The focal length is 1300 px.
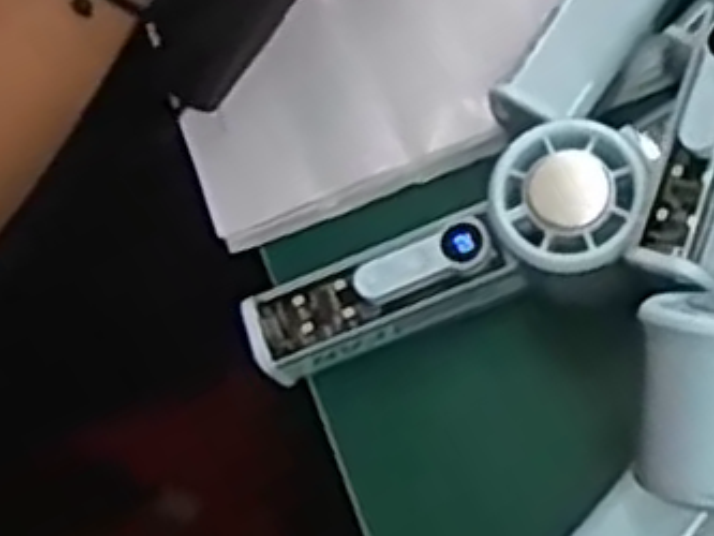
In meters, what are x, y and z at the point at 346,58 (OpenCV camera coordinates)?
(-0.005, -0.091, 0.568)

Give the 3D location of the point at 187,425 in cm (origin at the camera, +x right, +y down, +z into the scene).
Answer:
(-10.4, 9.7, 84.1)

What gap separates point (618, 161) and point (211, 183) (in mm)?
159

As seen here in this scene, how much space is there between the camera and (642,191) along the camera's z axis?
0.448 meters

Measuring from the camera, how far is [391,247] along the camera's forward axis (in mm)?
478

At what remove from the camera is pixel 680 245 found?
0.425 metres

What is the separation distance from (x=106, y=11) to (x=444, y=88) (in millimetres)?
175

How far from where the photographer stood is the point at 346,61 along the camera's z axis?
0.567m

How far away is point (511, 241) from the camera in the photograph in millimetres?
459

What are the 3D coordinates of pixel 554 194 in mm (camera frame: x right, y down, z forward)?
(70, -26, 456)

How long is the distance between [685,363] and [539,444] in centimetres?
17.6

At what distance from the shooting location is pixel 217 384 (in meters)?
0.838

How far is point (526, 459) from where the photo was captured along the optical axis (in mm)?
557

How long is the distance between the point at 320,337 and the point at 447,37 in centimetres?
16.7

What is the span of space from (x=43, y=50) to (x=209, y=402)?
417mm

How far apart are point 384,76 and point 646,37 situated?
0.399 ft

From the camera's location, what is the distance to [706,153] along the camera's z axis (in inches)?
16.97

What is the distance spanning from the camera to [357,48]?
0.571 meters
